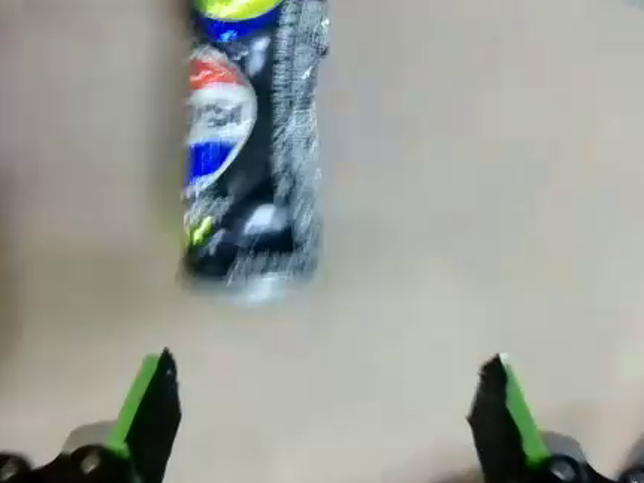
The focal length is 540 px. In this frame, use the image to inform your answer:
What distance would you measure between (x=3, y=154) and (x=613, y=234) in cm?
34.4

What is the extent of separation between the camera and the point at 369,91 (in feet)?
0.760

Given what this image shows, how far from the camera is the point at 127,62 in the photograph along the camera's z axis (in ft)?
0.622

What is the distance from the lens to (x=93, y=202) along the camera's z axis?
195 millimetres

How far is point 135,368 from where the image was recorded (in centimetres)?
21.6

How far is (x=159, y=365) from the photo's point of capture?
127mm

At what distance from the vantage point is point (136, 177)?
20.0 cm

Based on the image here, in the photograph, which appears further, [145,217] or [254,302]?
[254,302]

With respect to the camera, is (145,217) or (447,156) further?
(447,156)

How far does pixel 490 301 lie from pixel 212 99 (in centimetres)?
19.3

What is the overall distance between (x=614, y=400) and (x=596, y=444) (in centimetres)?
4.1

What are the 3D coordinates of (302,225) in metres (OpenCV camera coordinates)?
(-0.006, -0.006, 0.182)

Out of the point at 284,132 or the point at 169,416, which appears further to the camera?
the point at 284,132

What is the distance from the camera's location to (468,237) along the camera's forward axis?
27.1 centimetres

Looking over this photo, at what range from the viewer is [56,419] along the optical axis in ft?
0.677

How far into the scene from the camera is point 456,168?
259 mm

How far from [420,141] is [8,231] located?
0.600 ft

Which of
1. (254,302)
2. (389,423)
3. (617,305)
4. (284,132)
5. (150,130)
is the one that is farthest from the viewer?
(617,305)

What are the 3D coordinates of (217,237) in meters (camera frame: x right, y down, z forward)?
(-0.034, -0.001, 0.173)

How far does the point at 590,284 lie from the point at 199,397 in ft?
0.822

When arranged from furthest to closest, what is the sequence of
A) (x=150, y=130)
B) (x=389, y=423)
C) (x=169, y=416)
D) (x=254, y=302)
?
(x=389, y=423)
(x=254, y=302)
(x=150, y=130)
(x=169, y=416)

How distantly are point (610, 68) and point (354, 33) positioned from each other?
7.07 inches

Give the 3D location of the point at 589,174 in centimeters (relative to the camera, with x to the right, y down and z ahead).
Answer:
(16.3, -4.0, 30.0)
